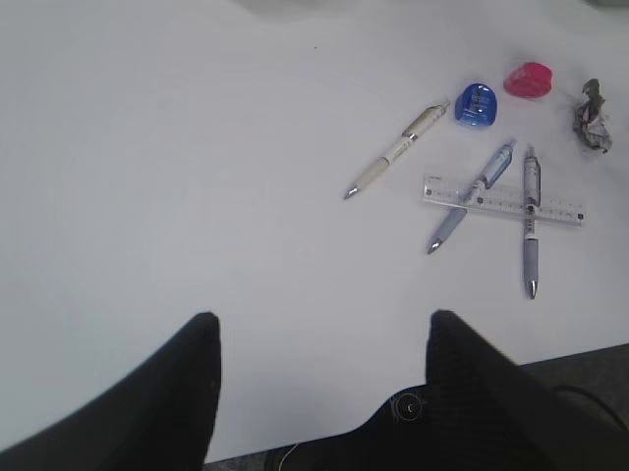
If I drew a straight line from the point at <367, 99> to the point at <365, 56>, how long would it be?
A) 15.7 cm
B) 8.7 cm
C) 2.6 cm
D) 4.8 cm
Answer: D) 4.8 cm
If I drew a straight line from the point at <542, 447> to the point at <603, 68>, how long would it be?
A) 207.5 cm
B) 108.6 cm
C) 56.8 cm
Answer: C) 56.8 cm
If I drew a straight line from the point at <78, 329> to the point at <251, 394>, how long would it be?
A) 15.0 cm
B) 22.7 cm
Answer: A) 15.0 cm
